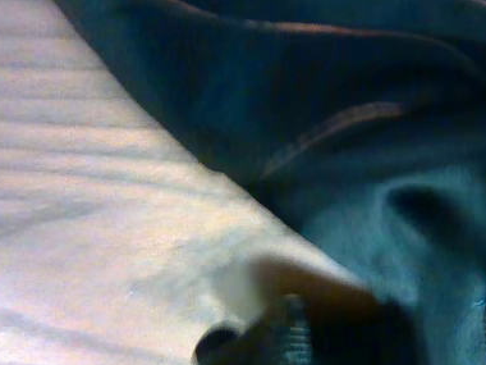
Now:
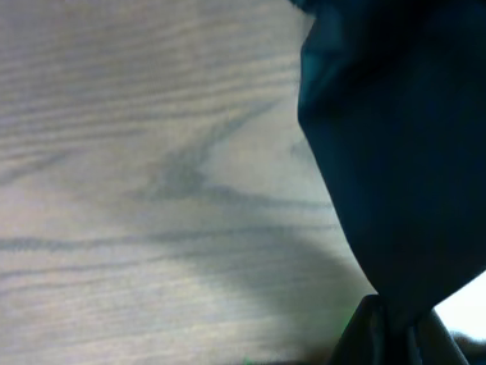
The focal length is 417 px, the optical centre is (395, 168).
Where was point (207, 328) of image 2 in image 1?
out of view
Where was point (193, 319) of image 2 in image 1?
out of view
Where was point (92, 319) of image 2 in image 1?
out of view
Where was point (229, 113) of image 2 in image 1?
out of view
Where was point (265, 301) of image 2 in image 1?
out of view
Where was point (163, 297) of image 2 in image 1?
out of view
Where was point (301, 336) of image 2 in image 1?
out of view
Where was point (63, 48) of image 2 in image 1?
out of view
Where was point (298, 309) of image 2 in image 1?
out of view
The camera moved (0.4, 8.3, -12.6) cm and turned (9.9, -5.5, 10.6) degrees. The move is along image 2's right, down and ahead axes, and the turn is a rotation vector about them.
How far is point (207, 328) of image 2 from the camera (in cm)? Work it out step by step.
Same point in image 1: out of view, so can't triangulate
Estimated depth ≈ 31.0 cm
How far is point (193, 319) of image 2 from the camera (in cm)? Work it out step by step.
Same point in image 1: out of view, so can't triangulate
Estimated depth ≈ 30.8 cm
